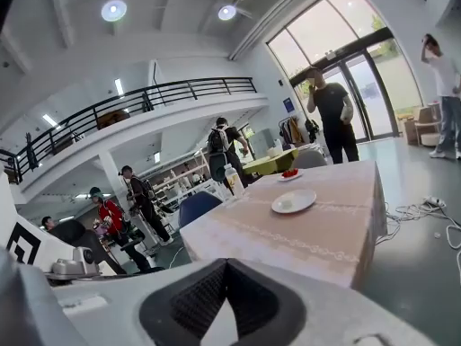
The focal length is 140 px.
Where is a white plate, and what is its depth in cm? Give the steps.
Pixel: (294, 199)
Edge pixels: (272, 209), (315, 194)
Apparent size = √((315 - 272)² + (209 - 194)²) = 46 px
Actual size ≈ 15.0 cm
Distance = focal length × actual size / apparent size = 140 × 15.0 / 46 = 45.7 cm
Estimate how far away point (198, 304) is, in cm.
6.7
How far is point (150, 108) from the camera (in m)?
2.859
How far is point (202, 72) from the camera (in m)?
3.510
